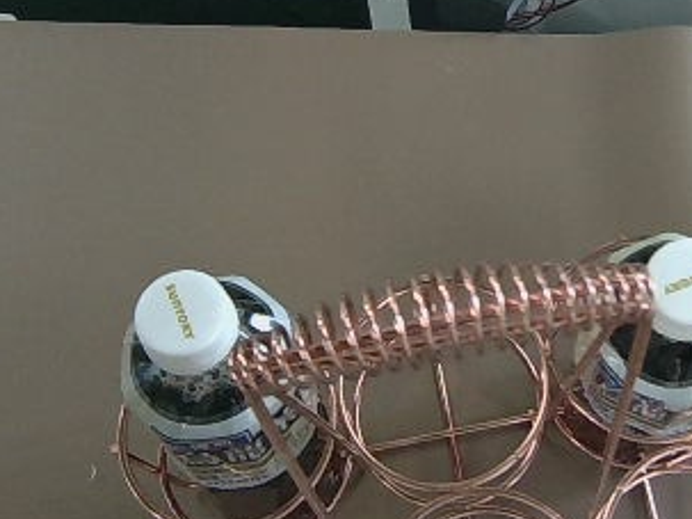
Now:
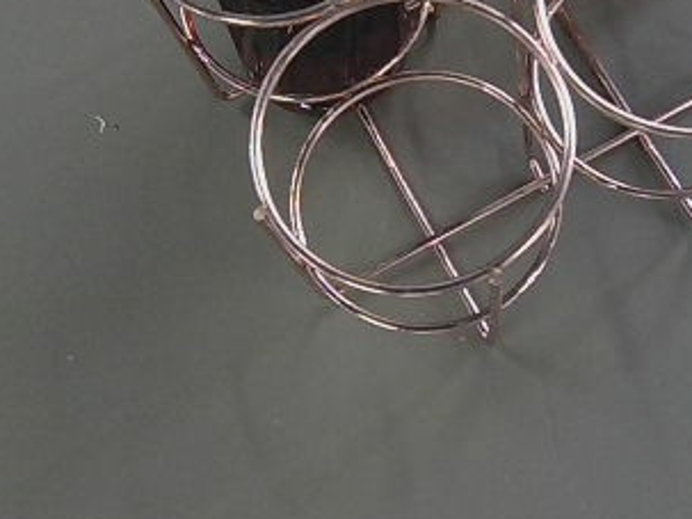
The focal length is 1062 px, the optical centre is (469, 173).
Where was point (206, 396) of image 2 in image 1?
out of view
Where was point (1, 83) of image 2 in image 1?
[35, 414]
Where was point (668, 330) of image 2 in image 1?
out of view
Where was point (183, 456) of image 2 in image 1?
out of view
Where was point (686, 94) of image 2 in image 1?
out of view
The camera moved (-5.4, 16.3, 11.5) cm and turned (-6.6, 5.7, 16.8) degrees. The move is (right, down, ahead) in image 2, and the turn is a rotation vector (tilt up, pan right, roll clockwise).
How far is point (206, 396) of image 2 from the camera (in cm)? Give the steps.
Same point in image 1: out of view, so can't triangulate
Depth by eye ≈ 37.6 cm
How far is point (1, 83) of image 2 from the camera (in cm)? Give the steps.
Same point in image 1: (35, 414)
Lens distortion: small
Without the rotation = (35, 414) rotated by (6.6, -5.7, -16.8) degrees = (-5, 429)
Parallax in y = 429 - 83 = 346 px
Pixels from centre = 429 - 173 = 256 px
Depth = (focal length * move down - pixels from centre * move ahead) / parallax = (1062 * 16.3 - 256 * 11.5) / 346 = (17310.6 - 2944) / 346 = 14366.6 / 346 = 41.5 cm
